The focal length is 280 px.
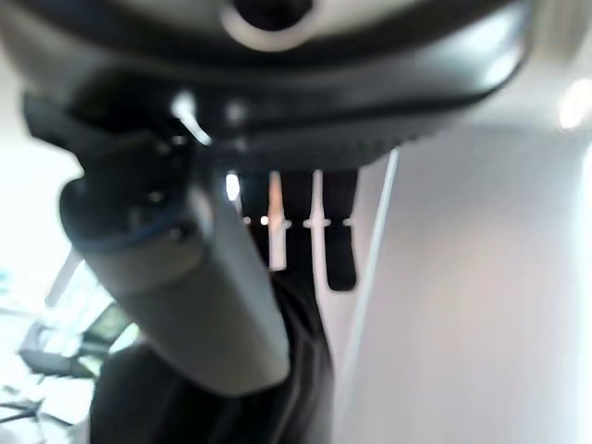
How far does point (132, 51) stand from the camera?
4.9 cm

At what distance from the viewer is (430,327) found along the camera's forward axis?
95.7cm

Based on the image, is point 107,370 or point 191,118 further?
point 107,370

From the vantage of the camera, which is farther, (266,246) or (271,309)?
(266,246)

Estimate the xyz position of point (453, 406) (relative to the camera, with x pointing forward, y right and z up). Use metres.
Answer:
(0.845, 0.483, -0.537)

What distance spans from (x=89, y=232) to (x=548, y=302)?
50.14 inches

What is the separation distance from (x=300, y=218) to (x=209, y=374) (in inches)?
3.44

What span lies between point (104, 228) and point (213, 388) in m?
0.06

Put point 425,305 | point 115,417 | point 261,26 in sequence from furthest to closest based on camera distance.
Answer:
point 425,305 > point 115,417 > point 261,26

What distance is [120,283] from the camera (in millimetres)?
69

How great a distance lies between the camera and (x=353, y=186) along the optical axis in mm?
142

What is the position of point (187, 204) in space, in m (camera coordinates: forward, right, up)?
(0.062, -0.024, 0.006)

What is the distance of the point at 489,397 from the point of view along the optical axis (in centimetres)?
83.8

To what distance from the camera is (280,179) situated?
0.14m

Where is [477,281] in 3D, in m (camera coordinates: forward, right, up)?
(1.006, 0.660, -0.186)

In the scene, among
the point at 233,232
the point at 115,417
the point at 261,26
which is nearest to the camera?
the point at 261,26

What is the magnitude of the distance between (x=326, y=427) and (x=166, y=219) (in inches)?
4.30

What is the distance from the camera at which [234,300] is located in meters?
0.08

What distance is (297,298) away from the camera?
0.12 meters

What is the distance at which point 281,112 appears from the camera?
2.22 inches

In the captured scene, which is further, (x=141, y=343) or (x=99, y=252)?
(x=141, y=343)

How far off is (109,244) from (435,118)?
0.08 meters

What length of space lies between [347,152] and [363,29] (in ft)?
0.10
